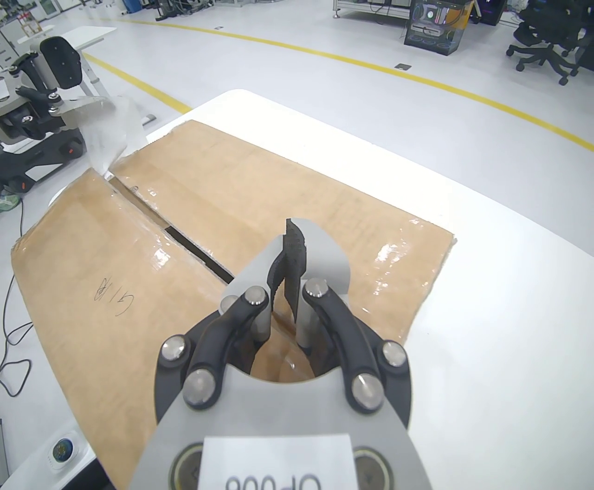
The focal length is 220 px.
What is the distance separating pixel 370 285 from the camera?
0.467ft

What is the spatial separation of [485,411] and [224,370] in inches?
12.40

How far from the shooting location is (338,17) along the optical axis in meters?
2.621

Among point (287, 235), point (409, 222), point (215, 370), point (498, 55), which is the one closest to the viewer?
point (215, 370)

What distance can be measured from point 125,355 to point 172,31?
15.190 ft

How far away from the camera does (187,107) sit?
181.2 centimetres

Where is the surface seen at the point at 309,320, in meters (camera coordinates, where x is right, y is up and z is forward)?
(0.008, -0.032, 0.086)

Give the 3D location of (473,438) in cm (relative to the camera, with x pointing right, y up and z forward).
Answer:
(19.3, -20.7, 20.7)

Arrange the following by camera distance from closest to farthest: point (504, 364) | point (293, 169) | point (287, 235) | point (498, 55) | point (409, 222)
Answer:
point (287, 235)
point (409, 222)
point (293, 169)
point (504, 364)
point (498, 55)

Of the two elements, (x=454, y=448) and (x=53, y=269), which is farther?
(x=454, y=448)

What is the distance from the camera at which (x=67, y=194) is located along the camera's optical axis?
0.210m

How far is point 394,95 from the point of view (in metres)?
1.611

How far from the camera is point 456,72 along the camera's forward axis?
1.718 metres

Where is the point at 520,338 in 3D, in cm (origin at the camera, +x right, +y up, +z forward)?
(28.2, -12.1, 24.5)

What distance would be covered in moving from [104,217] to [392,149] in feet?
4.802

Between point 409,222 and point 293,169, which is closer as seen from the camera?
point 409,222

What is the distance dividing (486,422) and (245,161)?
1.219 feet

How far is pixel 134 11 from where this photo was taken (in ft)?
13.455

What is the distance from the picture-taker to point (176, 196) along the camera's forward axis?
0.670 ft

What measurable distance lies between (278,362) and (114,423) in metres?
0.100

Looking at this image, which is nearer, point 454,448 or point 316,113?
point 454,448

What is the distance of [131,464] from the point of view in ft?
0.351

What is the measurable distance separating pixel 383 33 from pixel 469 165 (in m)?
2.085
